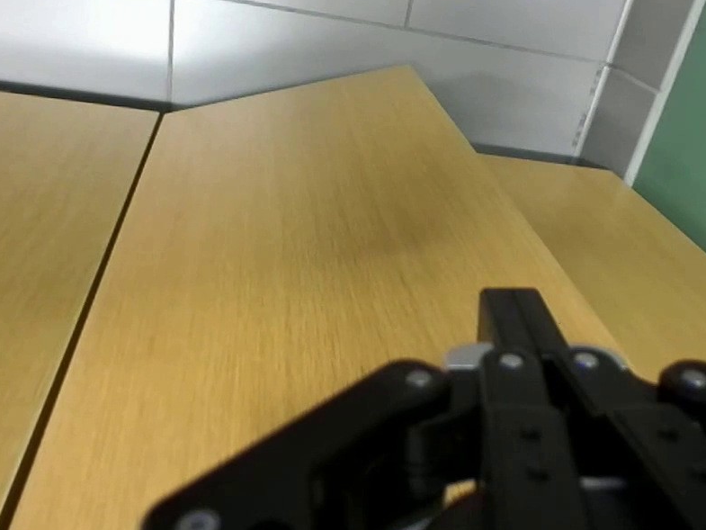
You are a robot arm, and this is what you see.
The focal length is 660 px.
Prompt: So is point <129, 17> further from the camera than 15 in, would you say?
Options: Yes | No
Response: Yes

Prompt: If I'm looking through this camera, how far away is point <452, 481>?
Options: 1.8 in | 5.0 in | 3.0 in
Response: 5.0 in

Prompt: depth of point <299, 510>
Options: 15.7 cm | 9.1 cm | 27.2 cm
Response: 9.1 cm

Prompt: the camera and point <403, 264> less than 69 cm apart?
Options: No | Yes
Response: Yes

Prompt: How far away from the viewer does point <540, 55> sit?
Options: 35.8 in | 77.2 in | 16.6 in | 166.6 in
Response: 35.8 in

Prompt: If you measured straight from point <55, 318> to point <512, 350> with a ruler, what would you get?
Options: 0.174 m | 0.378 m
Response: 0.378 m

